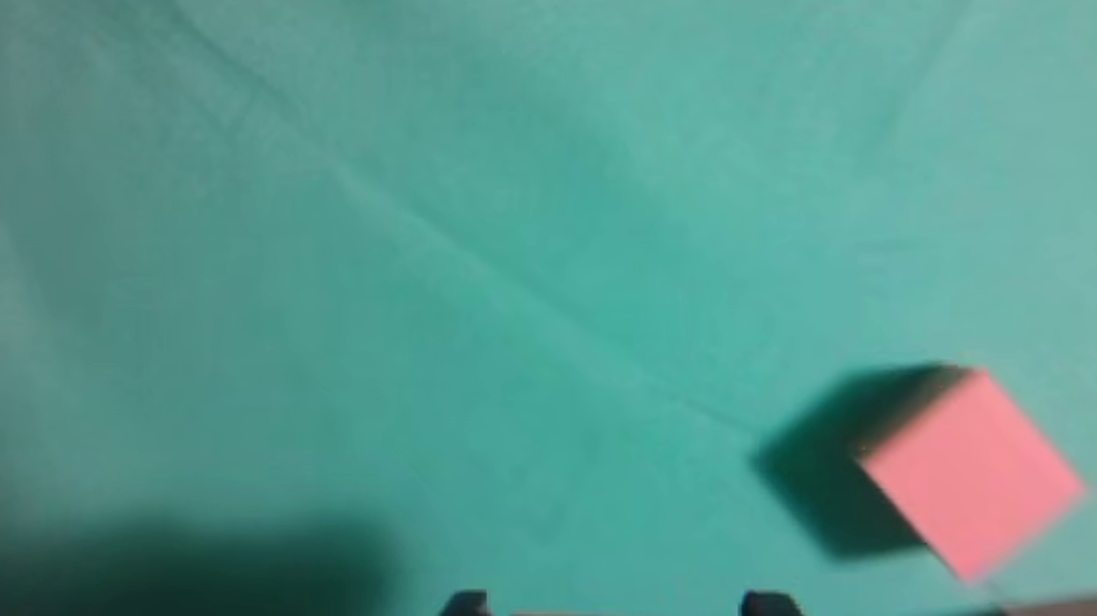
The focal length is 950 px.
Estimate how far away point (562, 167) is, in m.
0.221
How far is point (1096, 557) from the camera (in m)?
0.213
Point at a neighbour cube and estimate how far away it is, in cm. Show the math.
Pixel: (968, 468)
Opposite edges: (909, 521), (1027, 417)
Apparent size = sqrt((1027 - 909)^2 + (521 - 417)^2) = 157 px
Actual size ≈ 3.0 cm
Depth = focal length * actual size / apparent size = 950 * 3.0 / 157 = 18.2 cm
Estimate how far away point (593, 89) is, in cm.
22.0
